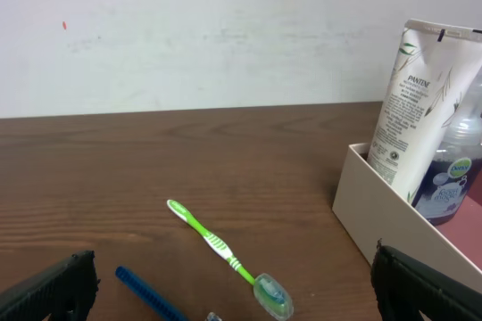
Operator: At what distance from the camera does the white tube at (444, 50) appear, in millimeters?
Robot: It's about 207 millimeters away.
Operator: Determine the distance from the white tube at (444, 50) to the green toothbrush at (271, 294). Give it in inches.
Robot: Straight line: 8.9 inches.
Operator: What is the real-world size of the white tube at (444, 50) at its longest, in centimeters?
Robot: Estimated 12.3 centimeters.
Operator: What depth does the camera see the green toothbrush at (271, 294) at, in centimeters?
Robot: Around 23.7 centimeters.
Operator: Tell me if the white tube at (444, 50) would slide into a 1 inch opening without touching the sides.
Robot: No
